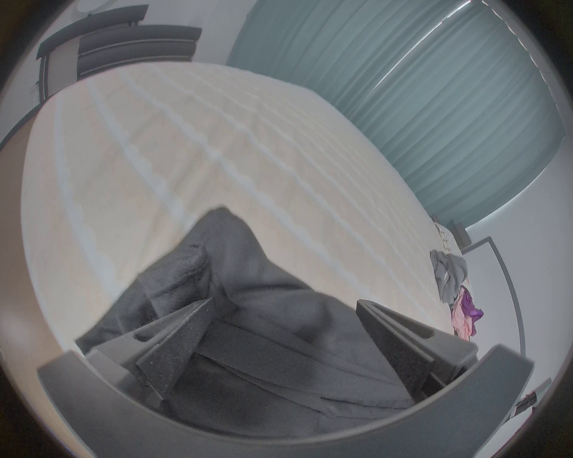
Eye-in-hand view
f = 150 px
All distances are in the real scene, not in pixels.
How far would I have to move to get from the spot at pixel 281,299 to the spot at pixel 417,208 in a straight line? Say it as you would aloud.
Ninety-nine centimetres.
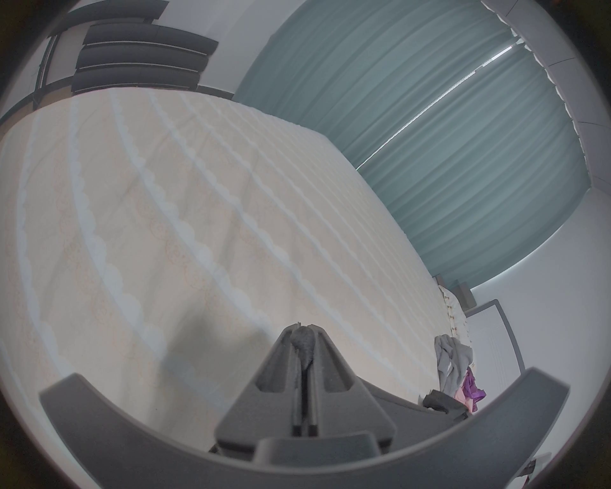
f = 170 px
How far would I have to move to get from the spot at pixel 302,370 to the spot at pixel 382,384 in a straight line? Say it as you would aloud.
Twenty-six centimetres.
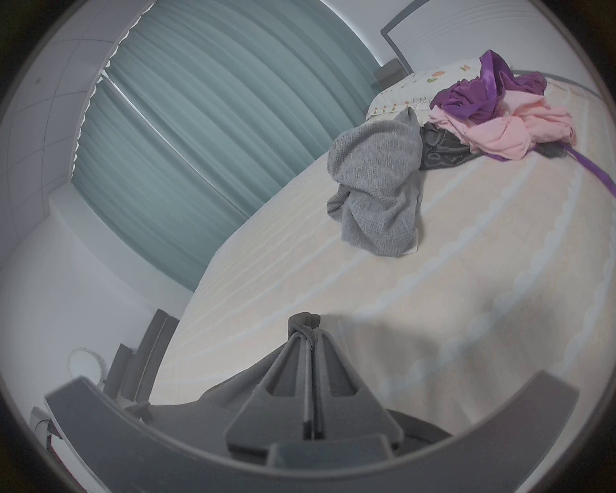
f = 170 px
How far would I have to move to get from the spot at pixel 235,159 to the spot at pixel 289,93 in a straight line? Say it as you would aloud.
Sixty-seven centimetres.
